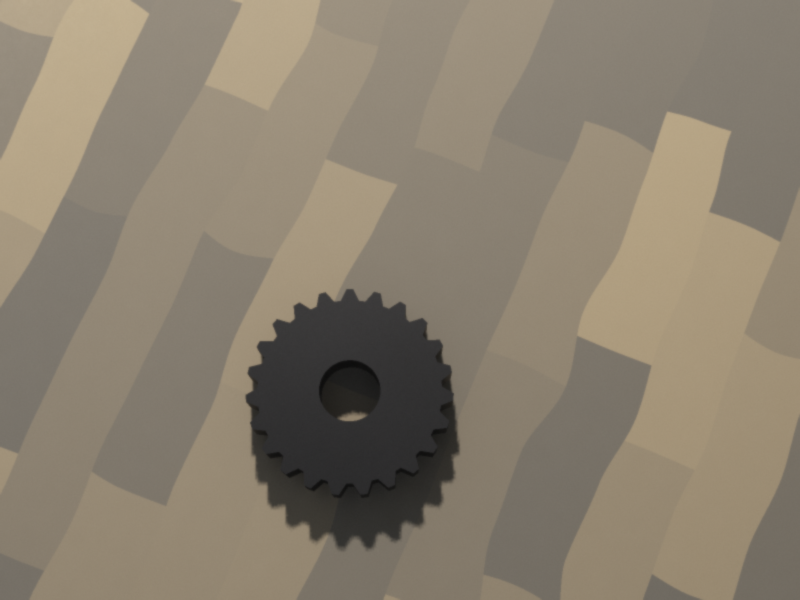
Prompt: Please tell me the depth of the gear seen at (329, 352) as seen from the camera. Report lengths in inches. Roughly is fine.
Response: 11

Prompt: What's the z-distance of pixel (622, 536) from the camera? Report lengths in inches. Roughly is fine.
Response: 11

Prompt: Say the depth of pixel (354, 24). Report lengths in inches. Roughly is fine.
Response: 12

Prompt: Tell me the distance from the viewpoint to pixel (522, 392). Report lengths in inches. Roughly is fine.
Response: 11

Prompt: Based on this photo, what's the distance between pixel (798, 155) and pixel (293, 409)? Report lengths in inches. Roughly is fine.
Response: 5

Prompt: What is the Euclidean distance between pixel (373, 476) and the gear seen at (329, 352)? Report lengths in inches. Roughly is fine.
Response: 1

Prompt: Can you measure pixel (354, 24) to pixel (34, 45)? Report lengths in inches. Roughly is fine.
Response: 3

